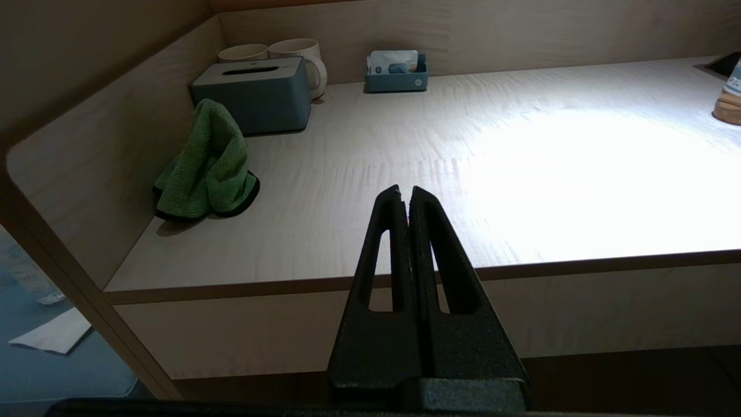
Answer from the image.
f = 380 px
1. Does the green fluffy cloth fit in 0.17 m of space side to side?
yes
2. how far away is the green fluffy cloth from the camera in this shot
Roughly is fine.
0.44 m
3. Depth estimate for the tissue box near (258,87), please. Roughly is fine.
0.55 m
